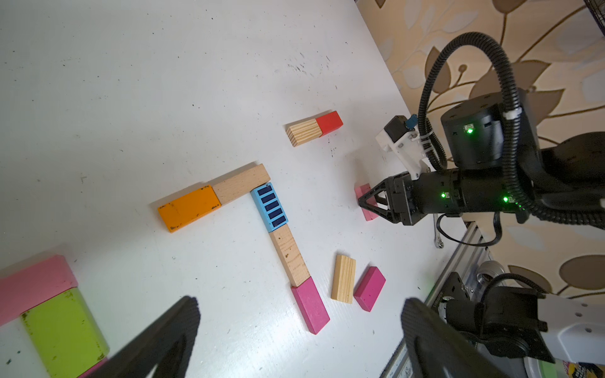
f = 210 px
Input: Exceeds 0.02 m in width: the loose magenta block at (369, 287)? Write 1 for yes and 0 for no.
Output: 1
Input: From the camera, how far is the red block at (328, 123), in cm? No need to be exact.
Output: 38 cm
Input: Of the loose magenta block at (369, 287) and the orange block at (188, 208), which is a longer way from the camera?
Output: The loose magenta block
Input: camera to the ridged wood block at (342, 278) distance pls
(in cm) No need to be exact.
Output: 32 cm
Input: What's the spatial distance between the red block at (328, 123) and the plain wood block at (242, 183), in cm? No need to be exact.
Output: 20 cm
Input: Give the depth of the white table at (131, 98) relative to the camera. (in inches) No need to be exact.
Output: 10 in
